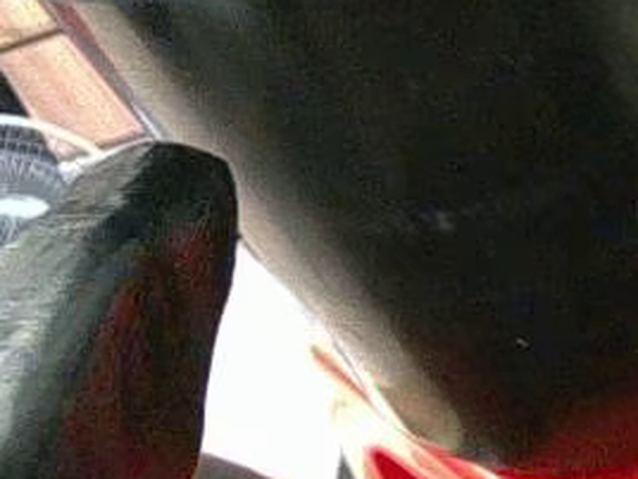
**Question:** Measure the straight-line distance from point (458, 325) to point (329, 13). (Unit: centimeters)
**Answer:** 13.9 cm

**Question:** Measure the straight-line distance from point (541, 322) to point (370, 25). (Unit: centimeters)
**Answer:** 13.8 cm

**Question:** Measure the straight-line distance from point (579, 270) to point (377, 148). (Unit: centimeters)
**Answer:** 8.3 cm

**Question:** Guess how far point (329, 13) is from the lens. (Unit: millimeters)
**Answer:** It's about 205 mm away.

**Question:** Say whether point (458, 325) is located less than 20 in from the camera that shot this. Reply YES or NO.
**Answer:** YES

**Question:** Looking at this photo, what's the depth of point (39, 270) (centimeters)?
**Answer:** Maybe 7.3 cm.

